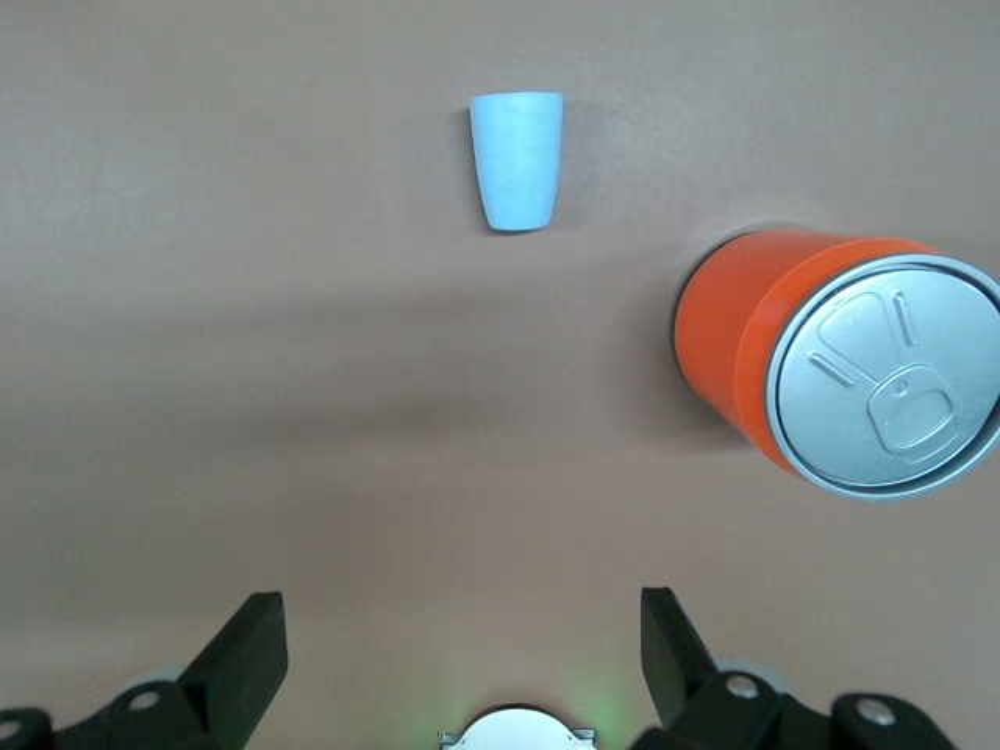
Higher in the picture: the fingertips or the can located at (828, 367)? The can located at (828, 367) is higher in the picture.
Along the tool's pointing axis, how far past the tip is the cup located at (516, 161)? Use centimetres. Still 34.1 cm.
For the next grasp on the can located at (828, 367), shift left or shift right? Easy: right.
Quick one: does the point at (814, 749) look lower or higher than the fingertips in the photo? In the photo, the point at (814, 749) appears lower than the fingertips.
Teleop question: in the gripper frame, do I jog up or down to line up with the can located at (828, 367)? Move the gripper up.
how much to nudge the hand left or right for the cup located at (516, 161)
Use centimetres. 2.4 cm right, roughly.
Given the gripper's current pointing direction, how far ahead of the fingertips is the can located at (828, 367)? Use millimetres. Roughly 224 mm ahead of the tips.
